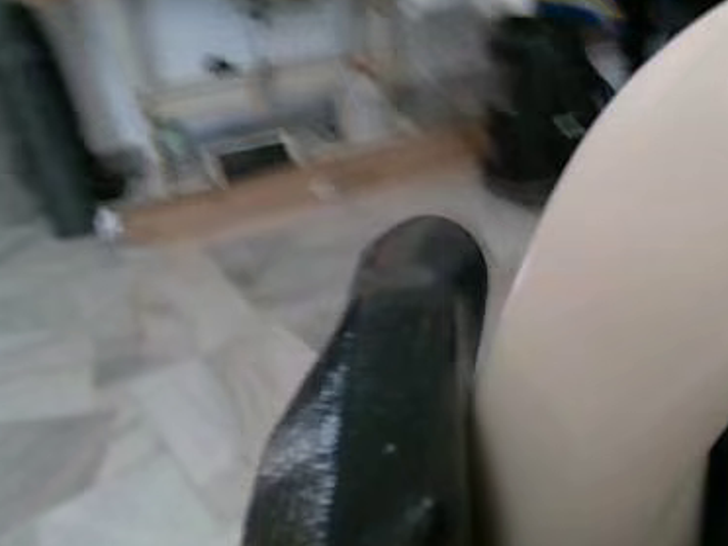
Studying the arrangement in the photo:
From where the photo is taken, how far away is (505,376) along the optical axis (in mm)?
64

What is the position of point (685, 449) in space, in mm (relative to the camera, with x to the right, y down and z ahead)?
(24, 13, 55)

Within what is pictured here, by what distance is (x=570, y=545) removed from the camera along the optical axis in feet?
0.195

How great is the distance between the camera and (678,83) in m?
0.061

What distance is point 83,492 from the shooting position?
1.166 meters

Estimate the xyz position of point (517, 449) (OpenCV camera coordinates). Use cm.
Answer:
(1.2, 1.4, 6.2)

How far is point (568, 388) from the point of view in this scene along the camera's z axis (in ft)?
0.193

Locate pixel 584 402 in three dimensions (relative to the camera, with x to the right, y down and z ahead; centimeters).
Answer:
(1.7, 1.0, 5.8)

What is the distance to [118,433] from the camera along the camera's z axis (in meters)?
1.273

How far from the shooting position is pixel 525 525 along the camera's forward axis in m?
0.062

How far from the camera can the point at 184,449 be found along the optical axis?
1.209 meters

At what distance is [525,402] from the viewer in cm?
6.2
